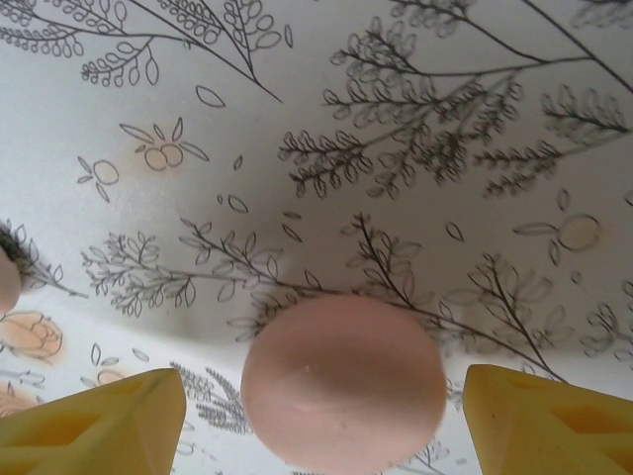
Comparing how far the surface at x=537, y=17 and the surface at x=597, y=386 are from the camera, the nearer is the surface at x=537, y=17.
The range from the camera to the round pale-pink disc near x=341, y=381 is 7.8 centimeters.
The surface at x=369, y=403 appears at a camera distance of 7.9 centimeters.
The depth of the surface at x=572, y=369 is 10.3 centimeters.
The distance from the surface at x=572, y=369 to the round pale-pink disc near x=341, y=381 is 6.8 centimeters.
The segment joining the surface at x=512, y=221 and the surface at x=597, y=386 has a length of 5.8 centimeters.
